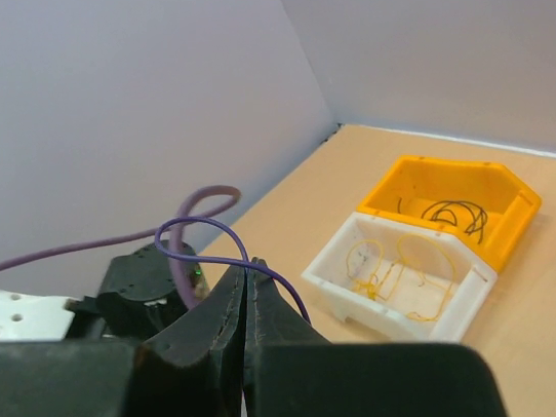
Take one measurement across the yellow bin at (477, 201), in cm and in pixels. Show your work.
Real span: about 18.1 cm
Edge pixels: (390, 170), (524, 228)
Span in the image = sqrt((524 - 390)^2 + (228 - 170)^2) = 146 px
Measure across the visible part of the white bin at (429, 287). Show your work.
Real span: about 18.6 cm
Edge pixels: (323, 248), (477, 309)
Span in the image = sqrt((477 - 323)^2 + (309 - 248)^2) = 166 px
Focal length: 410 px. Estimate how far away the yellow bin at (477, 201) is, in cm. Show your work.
Distance = focal length * real span / span in the image = 410 * 18.1 / 146 = 50.8 cm
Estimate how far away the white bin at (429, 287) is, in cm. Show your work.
Distance = focal length * real span / span in the image = 410 * 18.6 / 166 = 45.9 cm
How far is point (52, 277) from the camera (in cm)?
72.3
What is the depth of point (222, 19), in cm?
74.4
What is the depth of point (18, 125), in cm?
63.2
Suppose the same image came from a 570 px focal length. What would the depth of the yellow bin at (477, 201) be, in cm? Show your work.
Distance = focal length * real span / span in the image = 570 * 18.1 / 146 = 70.7 cm
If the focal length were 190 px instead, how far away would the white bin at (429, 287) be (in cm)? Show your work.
Distance = focal length * real span / span in the image = 190 * 18.6 / 166 = 21.3 cm
